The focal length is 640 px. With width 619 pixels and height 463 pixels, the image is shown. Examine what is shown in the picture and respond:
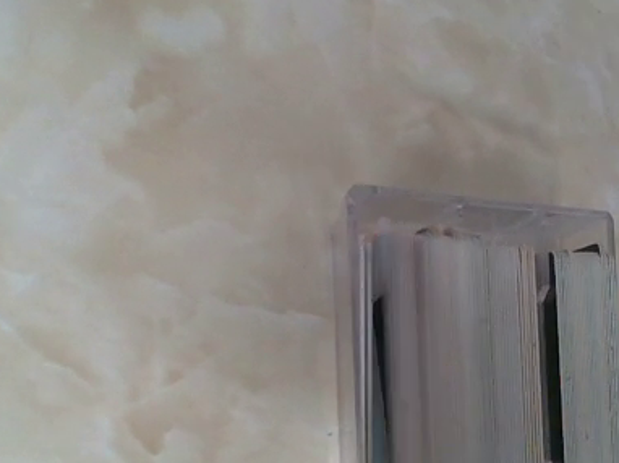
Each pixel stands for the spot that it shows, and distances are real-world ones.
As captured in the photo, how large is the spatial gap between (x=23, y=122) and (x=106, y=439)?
0.092 m

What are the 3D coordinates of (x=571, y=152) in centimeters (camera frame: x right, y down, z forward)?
(10.6, -3.2, 25.3)

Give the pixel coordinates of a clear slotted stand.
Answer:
[475, 208]

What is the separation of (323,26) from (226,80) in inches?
1.59

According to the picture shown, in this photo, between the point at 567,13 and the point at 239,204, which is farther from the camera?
the point at 567,13

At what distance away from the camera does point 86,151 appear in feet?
0.630

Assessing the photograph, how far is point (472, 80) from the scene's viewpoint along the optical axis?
242 mm

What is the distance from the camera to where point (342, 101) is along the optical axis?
0.222 meters

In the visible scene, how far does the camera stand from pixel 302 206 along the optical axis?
21.1 centimetres

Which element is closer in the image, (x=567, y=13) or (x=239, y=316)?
(x=239, y=316)

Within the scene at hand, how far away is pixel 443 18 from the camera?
241 mm

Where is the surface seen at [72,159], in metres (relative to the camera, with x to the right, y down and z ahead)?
(-0.067, -0.020, 0.190)

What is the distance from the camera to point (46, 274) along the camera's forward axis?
183 mm

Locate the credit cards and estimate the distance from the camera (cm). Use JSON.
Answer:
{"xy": [514, 386], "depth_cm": 15.1}

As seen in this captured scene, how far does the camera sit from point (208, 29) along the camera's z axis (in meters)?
0.210

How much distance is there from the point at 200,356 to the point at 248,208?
4.9 cm

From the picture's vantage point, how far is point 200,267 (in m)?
0.198

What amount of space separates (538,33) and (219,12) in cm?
12.8

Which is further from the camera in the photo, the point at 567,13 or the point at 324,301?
the point at 567,13
